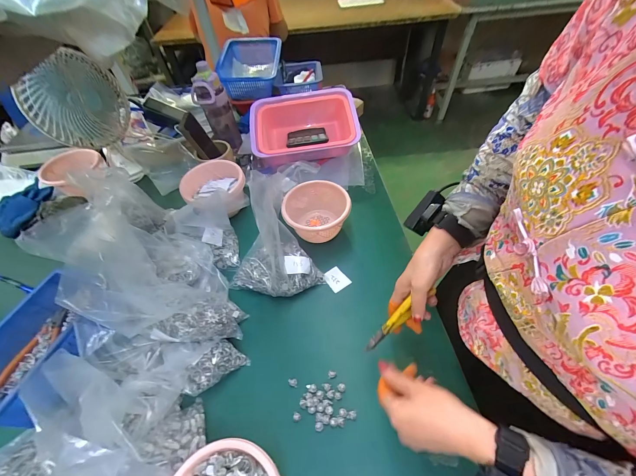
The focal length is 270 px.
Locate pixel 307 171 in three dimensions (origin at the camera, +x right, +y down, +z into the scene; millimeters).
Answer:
(-26, -168, 681)

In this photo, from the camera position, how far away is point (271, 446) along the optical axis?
0.414 meters

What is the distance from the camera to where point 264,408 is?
17.37 inches

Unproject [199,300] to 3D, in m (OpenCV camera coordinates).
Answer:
(-0.207, 0.110, 0.476)

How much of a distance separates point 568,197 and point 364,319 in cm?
38.9

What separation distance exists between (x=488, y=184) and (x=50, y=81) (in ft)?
2.932

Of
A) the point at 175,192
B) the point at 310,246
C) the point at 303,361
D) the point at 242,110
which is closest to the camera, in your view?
the point at 303,361

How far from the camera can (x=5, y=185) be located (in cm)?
80.2

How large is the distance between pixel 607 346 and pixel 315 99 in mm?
872

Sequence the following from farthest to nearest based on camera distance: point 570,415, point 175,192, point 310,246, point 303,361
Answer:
point 175,192 > point 310,246 > point 303,361 > point 570,415

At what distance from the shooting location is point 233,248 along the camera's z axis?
0.630 meters

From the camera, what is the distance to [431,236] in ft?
1.278

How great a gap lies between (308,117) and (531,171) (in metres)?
0.750

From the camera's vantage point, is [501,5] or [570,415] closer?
[570,415]

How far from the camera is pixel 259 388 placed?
1.497 ft

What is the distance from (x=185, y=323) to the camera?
44.7cm

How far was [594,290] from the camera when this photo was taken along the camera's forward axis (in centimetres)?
17.8

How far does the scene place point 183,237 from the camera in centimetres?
57.4

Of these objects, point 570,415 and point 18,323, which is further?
point 18,323

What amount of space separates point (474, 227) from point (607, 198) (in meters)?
0.195

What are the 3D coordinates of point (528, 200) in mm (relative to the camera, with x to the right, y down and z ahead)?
(182, -33, 235)

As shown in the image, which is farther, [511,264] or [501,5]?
[501,5]

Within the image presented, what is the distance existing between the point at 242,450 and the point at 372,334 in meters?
0.274
